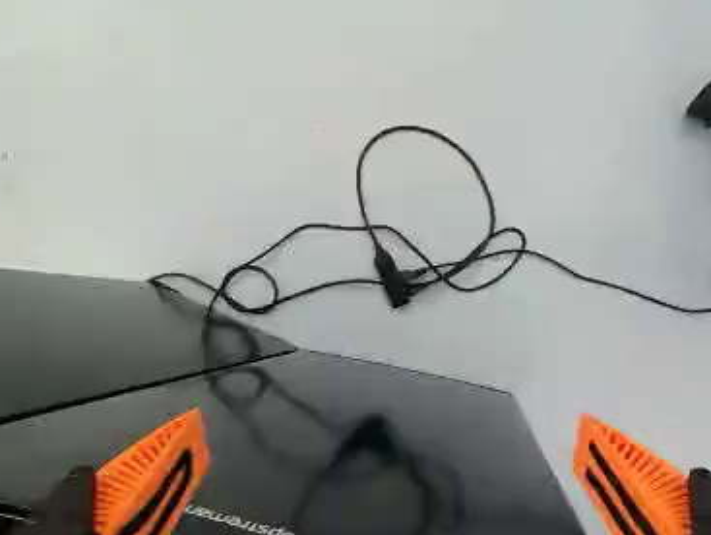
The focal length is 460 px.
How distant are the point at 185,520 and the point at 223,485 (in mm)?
52

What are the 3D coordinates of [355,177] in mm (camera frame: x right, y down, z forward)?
(3, -196, 1067)

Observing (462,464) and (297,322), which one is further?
(297,322)

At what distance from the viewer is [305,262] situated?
107.4cm

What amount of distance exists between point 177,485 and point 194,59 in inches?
47.88

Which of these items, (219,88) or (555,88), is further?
(219,88)

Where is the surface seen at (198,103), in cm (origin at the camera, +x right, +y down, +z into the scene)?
(-36.5, -37.8, 117.4)

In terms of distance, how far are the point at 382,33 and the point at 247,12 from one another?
0.329 m

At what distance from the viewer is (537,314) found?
946 mm

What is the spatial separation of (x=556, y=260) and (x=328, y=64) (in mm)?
667

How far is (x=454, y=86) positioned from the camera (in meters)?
1.037

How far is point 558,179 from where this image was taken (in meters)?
0.966

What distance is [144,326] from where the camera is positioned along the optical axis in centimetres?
75.3

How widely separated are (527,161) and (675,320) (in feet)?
1.456

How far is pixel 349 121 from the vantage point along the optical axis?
42.64 inches

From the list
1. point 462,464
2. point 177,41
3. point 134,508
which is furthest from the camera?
point 177,41

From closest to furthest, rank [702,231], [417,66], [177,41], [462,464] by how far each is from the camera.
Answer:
[462,464]
[702,231]
[417,66]
[177,41]

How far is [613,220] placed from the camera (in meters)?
0.933

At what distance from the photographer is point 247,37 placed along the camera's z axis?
116.1 cm

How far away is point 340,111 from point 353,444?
2.751 ft

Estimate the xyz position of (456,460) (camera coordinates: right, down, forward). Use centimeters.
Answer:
(10.0, 19.2, 43.5)

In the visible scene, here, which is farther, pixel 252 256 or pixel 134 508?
pixel 252 256

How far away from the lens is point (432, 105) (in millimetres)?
1043
